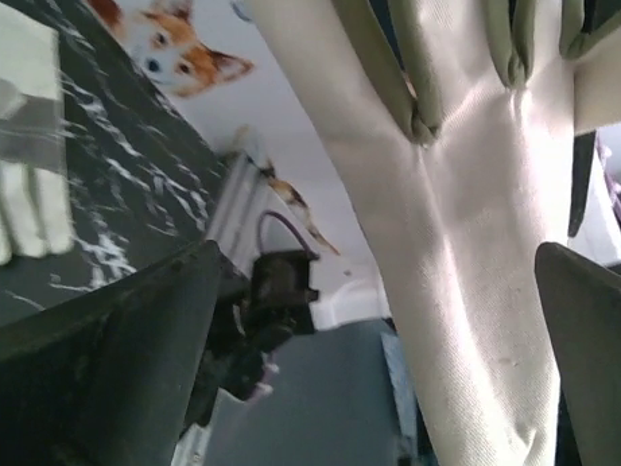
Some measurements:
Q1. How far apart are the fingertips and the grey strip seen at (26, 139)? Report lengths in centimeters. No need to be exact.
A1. 44 cm.

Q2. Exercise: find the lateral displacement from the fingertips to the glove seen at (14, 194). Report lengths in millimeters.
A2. 300 mm left.

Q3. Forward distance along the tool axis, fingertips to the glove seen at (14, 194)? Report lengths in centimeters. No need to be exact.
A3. 19 cm.

